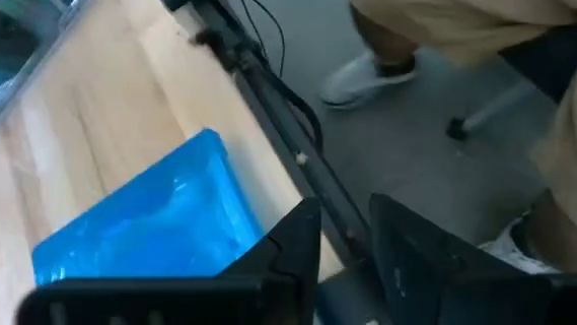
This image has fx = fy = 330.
Depth of the blue case seen at (172,228) from the viewer? Use cm.
Around 16.5 centimetres
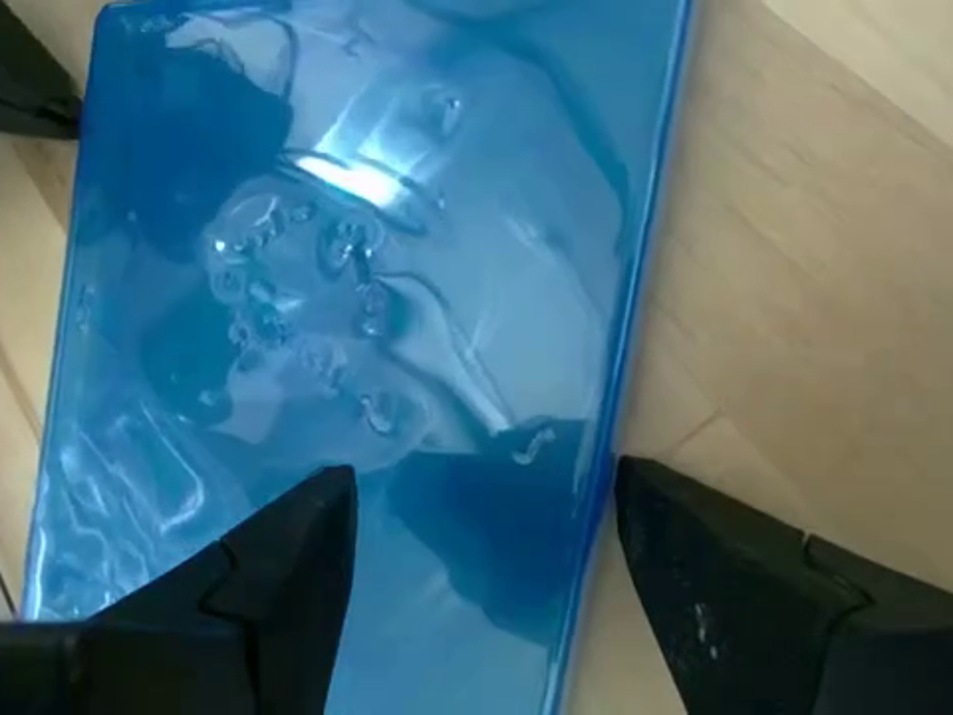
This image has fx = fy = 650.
Depth of the blue lid seen at (368,181) from the viewer? Use cm.
Around 12.2 centimetres
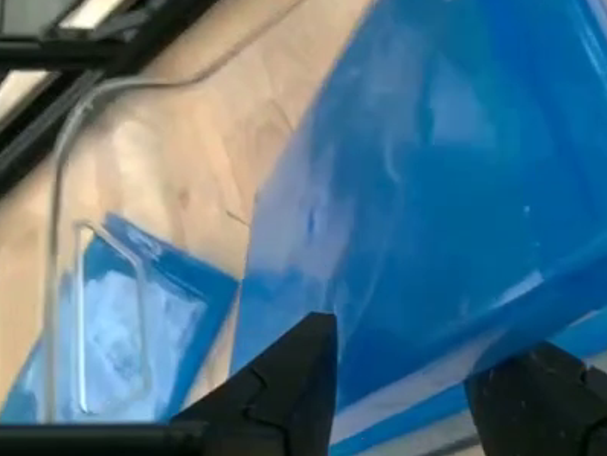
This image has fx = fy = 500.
Depth of the blue case seen at (138,382) from the viewer? Use cm.
Around 26.2 centimetres
